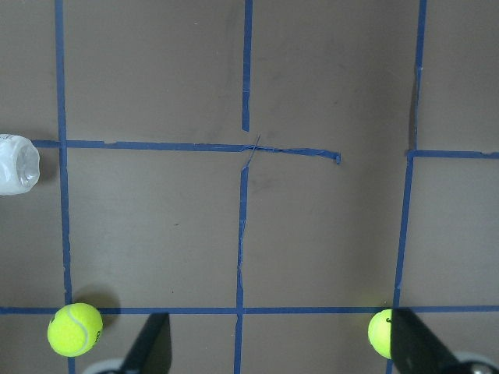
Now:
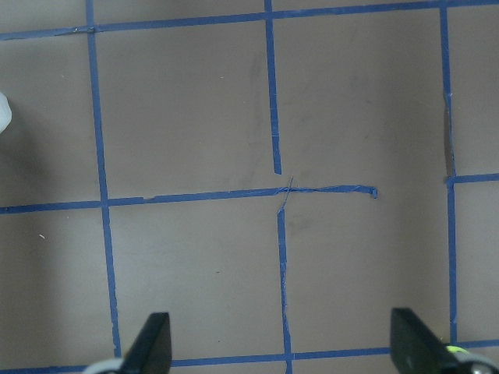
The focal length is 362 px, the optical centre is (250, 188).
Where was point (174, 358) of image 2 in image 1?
[127, 306]
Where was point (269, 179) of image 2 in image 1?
[236, 135]
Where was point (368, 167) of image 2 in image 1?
[334, 133]
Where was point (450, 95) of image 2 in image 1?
[420, 69]
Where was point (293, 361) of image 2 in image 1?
[244, 315]
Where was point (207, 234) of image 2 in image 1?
[168, 186]
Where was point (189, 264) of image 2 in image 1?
[147, 214]
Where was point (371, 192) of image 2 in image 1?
[335, 157]
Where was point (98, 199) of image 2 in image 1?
[56, 139]
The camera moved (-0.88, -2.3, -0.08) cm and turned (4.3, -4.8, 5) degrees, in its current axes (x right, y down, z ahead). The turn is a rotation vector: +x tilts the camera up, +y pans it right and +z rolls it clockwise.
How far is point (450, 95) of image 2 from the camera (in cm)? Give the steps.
Same point in image 1: (420, 69)
Lens distortion: small
Corrected for the turn = (420, 69) rotated by (-4.3, 4.8, -5) degrees = (444, 78)
Parallax in y = 78 - 95 = -17 px
Pixels from centre = 78 - 188 = -110 px
Depth = (focal length * move down - pixels from centre * move ahead) / parallax = (362 * (-2.3) - (-110) * (-0.08)) / (-17) = (-832.6 - 8.8) / (-17) = -841.4 / (-17) = 49.5 cm
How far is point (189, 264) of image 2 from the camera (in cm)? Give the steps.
Same point in image 1: (147, 214)
Lens distortion: small
Corrected for the turn = (147, 214) rotated by (-4.3, 4.8, -5) degrees = (182, 248)
Parallax in y = 248 - 264 = -16 px
Pixels from centre = 248 - 188 = 60 px
Depth = (focal length * move down - pixels from centre * move ahead) / parallax = (362 * (-2.3) - 60 * (-0.08)) / (-16) = (-832.6 - (-4.8)) / (-16) = -827.8 / (-16) = 51.7 cm
